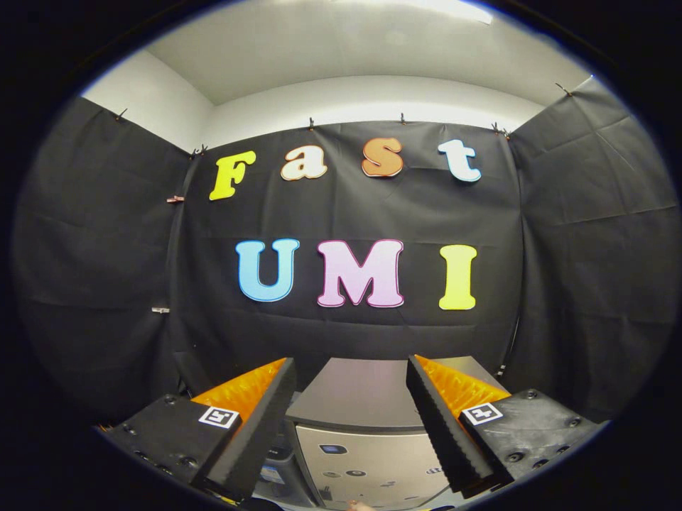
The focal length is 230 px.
Operator: How much is the distance from the spot at 198,364 to the black cloth wall at pixel 353,212 (centimetres)?
Robot: 125.8 centimetres
Operator: Measure the straight-line distance from the spot at 483,304 to the spot at 337,347. Report lengths in centimetres.
Robot: 66.5 centimetres
Operator: Seen from the camera, which is farther off, the spot at 394,145 or the spot at 211,143?
Robot: The spot at 211,143
Operator: I need to know: is the spot at 483,304 nearer the camera than the spot at 231,284 is? True or false?
Robot: True
Operator: Is the black cloth wall at pixel 353,212 more than 200 centimetres from where the picture was taken? True or false?
Robot: False
Operator: What is the distance between the camera and the spot at 337,347 (centimetres)?
Robot: 90.9 centimetres
Operator: What's the range from the camera to the spot at 198,364 (centimetres)?
Robot: 99.7 centimetres
Operator: How far away from the viewer does the spot at 380,291 sit (centimetres)?
Robot: 92.4 centimetres
